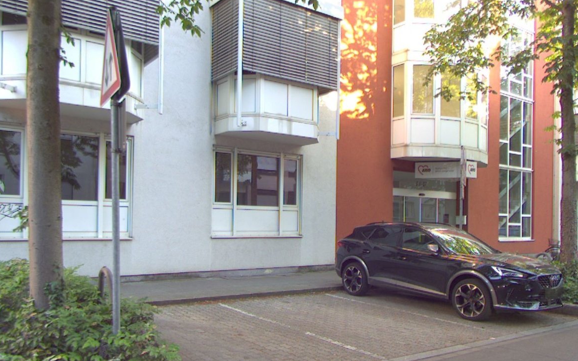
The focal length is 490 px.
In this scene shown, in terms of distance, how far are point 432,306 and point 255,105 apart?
5.54 metres

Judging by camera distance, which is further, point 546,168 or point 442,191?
point 546,168

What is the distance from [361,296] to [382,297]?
16.6 inches

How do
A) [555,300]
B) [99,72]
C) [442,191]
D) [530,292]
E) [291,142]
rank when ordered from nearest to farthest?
[99,72] < [530,292] < [555,300] < [291,142] < [442,191]

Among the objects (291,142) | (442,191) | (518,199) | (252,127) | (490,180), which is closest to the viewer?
(252,127)

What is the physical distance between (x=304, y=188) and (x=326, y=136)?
1.63 metres

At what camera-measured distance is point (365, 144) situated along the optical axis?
15.3 meters

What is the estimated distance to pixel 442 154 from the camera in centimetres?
1589

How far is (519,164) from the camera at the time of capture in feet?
69.3

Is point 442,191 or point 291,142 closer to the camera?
point 291,142

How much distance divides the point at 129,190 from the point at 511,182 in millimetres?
19302

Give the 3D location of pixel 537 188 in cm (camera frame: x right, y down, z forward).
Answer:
(1076, 39, 2183)

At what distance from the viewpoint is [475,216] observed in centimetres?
1879

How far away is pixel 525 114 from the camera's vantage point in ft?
72.0

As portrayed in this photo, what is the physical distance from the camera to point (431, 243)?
880cm

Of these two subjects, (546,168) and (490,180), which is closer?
(490,180)

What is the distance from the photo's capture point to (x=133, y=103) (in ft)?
31.1

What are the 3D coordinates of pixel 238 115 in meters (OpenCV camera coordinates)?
(-1.11, -1.36, 10.75)

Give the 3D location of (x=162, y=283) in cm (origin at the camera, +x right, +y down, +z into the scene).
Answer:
(-258, 201, 974)

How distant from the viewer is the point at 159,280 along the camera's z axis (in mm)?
10025

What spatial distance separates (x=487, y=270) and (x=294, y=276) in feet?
15.5

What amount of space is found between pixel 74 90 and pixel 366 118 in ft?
29.9

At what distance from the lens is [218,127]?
11379mm
